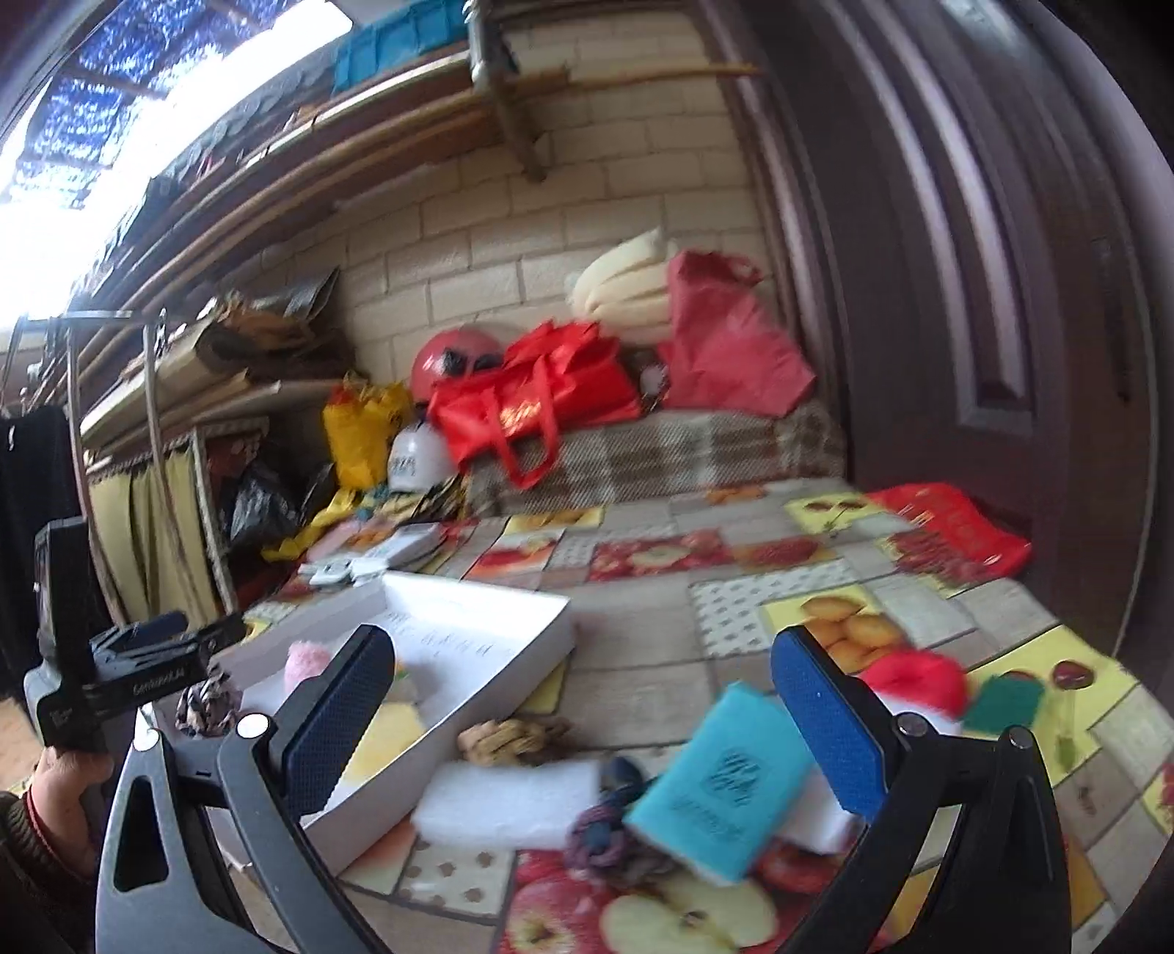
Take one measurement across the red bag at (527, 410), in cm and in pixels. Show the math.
Actual size ≈ 37.6 cm
Edge pixels: (451, 453), (618, 361)
Size in pixels = √((618 − 451)² + (453 − 361)²) = 191 px
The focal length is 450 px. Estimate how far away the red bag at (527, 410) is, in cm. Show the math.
Distance = focal length × actual size ÷ size in pixels = 450 × 37.6 ÷ 191 = 88.6 cm
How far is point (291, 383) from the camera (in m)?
0.848
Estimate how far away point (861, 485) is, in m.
0.748
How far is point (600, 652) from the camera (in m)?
0.344
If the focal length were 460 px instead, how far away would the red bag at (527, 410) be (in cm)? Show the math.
Distance = focal length × actual size ÷ size in pixels = 460 × 37.6 ÷ 191 = 90.6 cm
